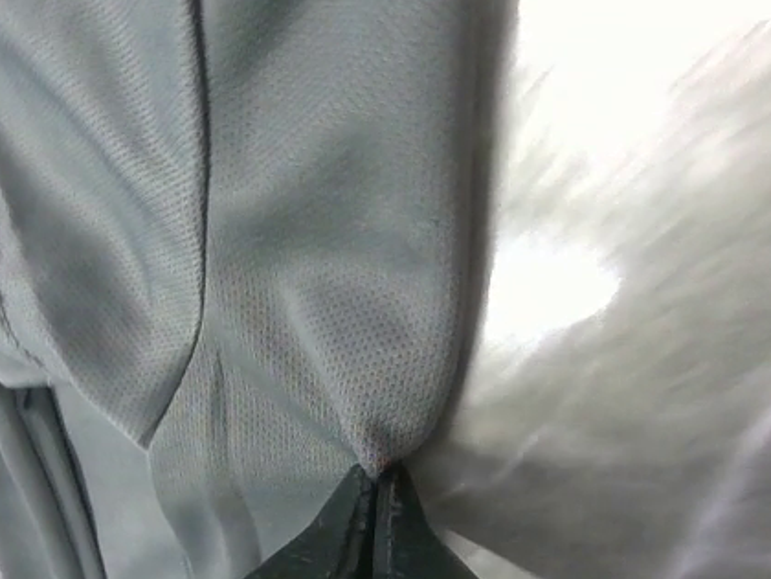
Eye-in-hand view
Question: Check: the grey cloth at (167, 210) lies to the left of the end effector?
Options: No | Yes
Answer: Yes

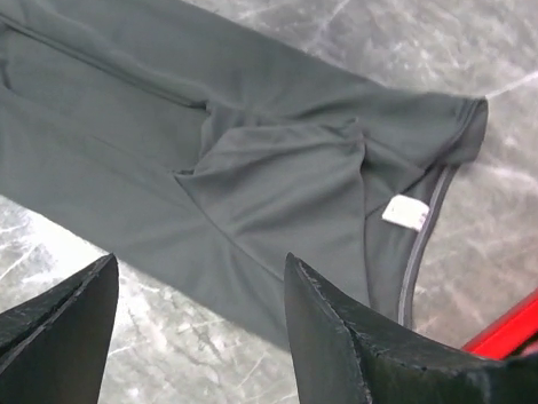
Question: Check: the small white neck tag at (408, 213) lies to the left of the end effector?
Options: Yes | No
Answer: No

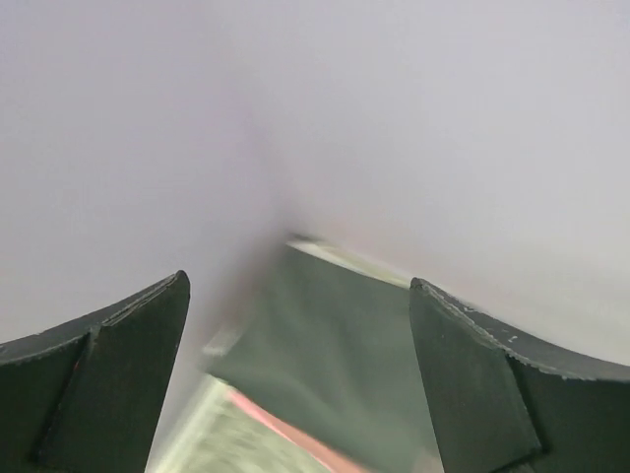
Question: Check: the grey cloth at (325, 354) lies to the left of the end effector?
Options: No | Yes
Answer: No

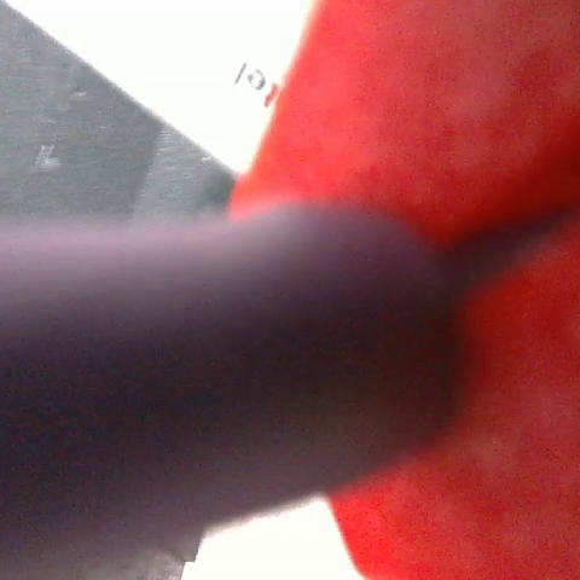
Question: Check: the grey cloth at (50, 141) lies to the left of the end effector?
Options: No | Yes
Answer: Yes

